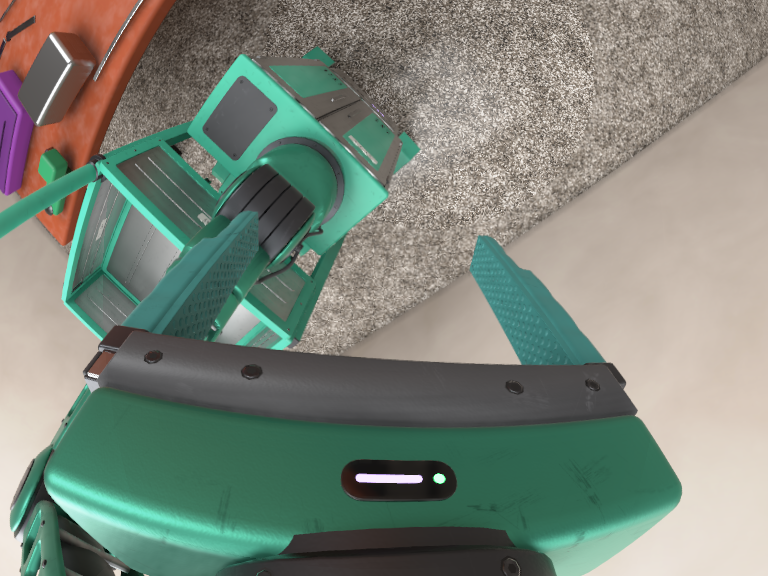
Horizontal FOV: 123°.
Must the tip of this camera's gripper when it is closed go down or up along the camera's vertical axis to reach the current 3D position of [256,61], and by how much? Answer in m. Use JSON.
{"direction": "up", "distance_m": 0.396}

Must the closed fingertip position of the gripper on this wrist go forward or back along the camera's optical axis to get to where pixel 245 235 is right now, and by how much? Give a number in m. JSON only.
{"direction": "back", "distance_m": 0.035}

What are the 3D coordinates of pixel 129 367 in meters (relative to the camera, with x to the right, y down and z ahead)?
(-0.056, 0.017, 0.063)

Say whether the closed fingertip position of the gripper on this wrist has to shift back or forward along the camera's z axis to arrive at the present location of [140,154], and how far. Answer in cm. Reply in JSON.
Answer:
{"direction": "forward", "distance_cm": 30.6}

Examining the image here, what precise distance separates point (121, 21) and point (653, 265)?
4.885 feet

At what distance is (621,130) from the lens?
114.1 centimetres

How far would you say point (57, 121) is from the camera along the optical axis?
55.1cm

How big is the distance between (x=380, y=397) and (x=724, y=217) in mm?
1179

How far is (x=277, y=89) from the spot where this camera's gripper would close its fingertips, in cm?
51.5

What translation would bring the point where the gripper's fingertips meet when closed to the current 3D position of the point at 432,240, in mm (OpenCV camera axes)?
(222, -181, 1345)

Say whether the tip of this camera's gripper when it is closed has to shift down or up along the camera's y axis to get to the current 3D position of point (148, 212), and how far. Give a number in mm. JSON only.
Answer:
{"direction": "up", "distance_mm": 92}

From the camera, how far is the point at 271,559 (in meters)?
0.036

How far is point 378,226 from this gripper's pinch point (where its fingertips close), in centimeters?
136.0

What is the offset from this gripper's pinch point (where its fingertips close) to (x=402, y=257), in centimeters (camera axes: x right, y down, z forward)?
(9.3, -11.1, 141.2)

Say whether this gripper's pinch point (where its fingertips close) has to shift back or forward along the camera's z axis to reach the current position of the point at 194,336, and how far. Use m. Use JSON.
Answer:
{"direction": "back", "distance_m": 0.090}

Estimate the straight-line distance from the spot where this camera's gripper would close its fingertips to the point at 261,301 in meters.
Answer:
0.425

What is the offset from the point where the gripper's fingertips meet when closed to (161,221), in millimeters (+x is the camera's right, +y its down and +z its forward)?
(-344, -78, 280)

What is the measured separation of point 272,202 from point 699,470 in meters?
0.870

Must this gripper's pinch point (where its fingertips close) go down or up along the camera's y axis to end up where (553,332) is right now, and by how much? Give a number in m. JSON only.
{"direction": "down", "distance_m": 0.044}

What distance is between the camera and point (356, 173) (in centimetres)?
63.8
